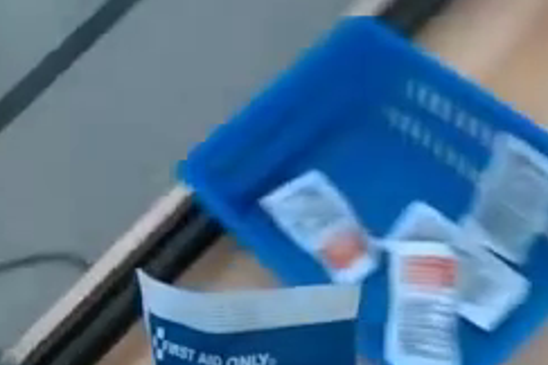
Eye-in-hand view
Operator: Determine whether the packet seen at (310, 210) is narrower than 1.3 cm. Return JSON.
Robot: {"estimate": false}
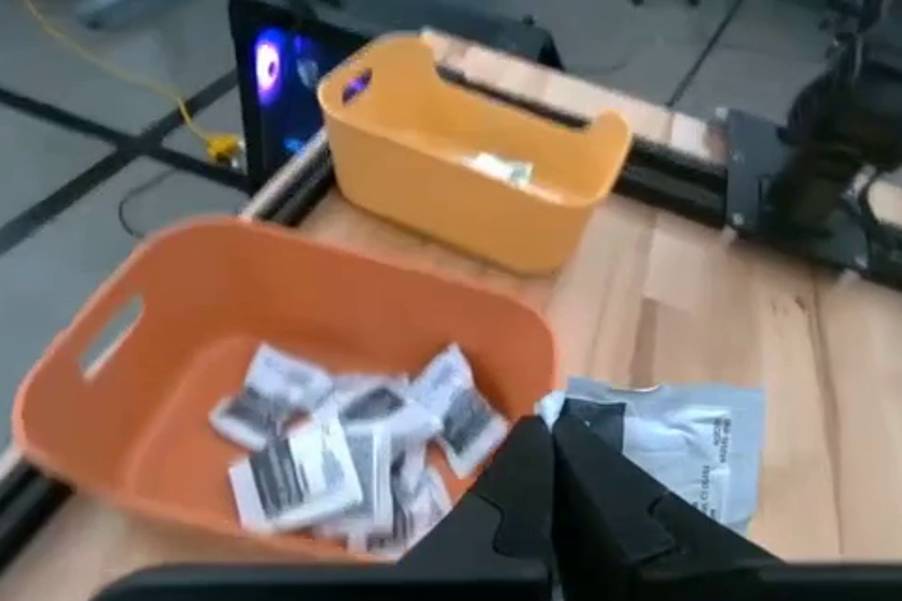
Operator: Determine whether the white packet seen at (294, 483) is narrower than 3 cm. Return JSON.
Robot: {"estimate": false}
